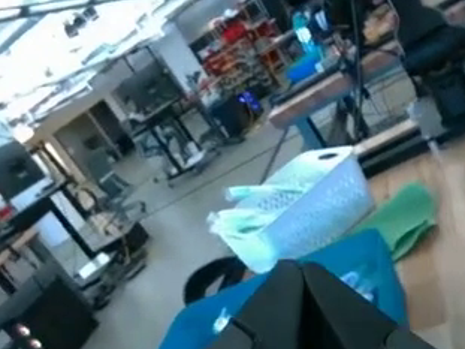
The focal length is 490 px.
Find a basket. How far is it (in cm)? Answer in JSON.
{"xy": [325, 210], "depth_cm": 61.4}
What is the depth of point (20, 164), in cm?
413.5
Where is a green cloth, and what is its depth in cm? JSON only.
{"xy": [401, 217], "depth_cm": 57.1}
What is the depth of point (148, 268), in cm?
433.7
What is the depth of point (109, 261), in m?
4.56
